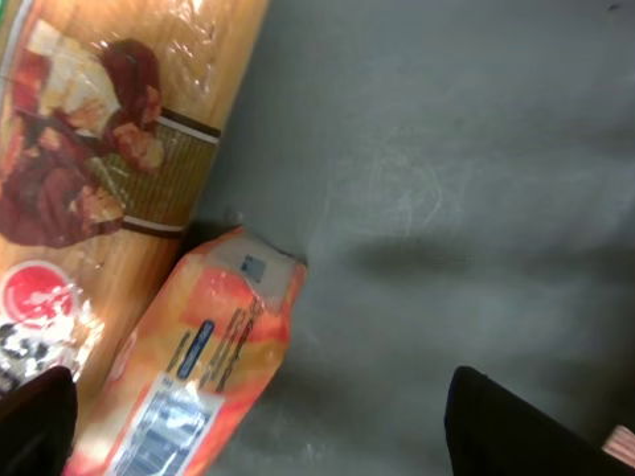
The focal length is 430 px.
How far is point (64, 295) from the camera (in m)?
0.116
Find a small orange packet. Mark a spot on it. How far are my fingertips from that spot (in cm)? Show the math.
Where the fingertips would meet: pixel (250, 391), depth ≈ 9.5 cm
Small orange packet: pixel (201, 356), depth ≈ 9.7 cm
Forward = object depth − fingertip depth = 9.7 − 9.5 = 0.2 cm
Right of the fingertips ≈ -1.1 cm
Down from the fingertips ≈ -0.7 cm
Straight-line distance = √(forward² + right² + down²) = √(0.2² + (-1.1)² + (-0.7)²) = 1.3 cm
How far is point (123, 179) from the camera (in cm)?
11.2
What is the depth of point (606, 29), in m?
0.111
